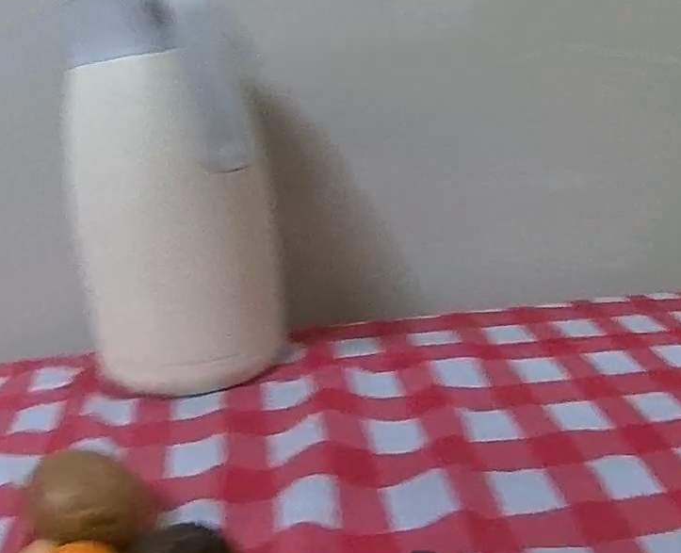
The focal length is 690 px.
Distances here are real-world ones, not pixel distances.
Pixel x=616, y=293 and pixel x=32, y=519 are 50.2 cm apart.
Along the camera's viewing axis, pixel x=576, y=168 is 55.4 cm out.
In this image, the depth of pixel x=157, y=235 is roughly 38.4 cm.
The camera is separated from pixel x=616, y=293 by 58.4 cm.
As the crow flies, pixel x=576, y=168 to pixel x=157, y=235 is 35.0 cm.
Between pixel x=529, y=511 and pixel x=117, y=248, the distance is 26.2 cm.
